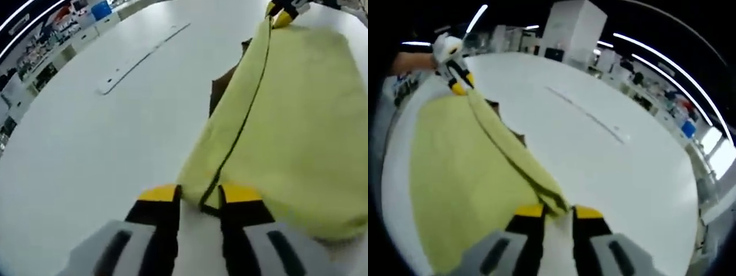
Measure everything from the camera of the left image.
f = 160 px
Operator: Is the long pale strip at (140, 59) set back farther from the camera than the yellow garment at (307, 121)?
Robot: Yes.
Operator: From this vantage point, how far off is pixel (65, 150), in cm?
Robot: About 22.4 cm.
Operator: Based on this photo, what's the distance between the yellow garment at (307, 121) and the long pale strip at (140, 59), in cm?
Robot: About 31.5 cm.
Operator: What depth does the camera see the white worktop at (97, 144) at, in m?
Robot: About 0.206 m.
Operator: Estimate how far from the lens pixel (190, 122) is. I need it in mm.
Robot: About 179 mm.
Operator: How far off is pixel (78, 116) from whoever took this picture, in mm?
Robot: About 264 mm.
